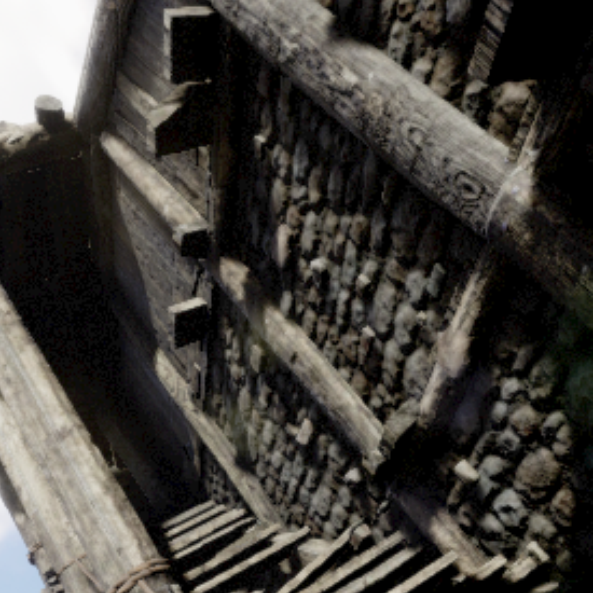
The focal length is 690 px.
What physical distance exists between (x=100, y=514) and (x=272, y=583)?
4.33 metres

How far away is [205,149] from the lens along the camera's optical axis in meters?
6.48

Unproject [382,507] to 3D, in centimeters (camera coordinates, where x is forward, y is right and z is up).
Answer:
(529, 69, -169)

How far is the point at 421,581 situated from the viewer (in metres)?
4.42

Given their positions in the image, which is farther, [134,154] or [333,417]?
[134,154]

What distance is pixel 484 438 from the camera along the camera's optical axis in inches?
166

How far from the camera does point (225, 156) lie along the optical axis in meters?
5.98

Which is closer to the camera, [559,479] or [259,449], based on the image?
[559,479]

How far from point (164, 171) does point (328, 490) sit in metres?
3.60

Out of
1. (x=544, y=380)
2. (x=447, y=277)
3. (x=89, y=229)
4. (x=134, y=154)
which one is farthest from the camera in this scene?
(x=89, y=229)

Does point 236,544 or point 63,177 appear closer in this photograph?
point 236,544

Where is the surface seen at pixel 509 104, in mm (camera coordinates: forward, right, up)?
(3457, 1028, 896)

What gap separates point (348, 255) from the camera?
502cm

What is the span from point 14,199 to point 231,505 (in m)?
4.47

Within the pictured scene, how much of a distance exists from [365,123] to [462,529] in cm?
276

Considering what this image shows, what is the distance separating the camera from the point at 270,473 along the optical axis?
7.24 meters

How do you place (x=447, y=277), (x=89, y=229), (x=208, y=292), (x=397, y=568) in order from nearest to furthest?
(x=447, y=277) → (x=397, y=568) → (x=208, y=292) → (x=89, y=229)

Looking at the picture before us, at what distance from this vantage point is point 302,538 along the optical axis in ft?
22.2

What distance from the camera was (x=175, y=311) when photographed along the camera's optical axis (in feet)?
23.2

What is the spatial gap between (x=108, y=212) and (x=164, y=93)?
2481 millimetres

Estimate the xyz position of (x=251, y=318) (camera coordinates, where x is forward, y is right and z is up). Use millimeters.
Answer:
(6354, -405, -220)

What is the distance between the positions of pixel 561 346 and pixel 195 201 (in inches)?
171

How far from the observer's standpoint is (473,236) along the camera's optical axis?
12.7ft
